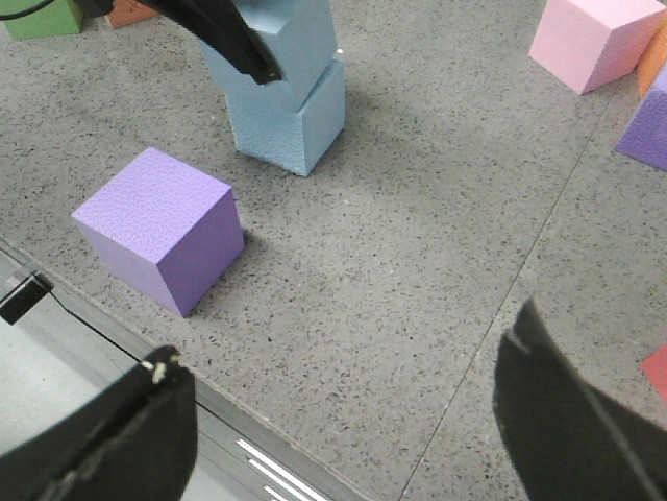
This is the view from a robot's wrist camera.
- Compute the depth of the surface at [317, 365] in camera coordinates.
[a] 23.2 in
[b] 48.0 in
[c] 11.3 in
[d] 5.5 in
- [c]
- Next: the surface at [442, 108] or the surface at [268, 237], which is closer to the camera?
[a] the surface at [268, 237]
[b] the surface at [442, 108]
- [a]
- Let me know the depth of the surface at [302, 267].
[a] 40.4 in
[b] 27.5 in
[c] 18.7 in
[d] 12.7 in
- [d]
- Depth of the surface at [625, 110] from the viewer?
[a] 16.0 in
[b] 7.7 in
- [a]
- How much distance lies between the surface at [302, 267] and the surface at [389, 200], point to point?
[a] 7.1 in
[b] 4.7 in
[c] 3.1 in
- [c]
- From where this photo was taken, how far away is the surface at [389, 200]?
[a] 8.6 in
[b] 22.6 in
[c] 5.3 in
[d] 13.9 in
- [d]
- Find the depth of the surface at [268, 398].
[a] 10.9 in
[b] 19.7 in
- [a]
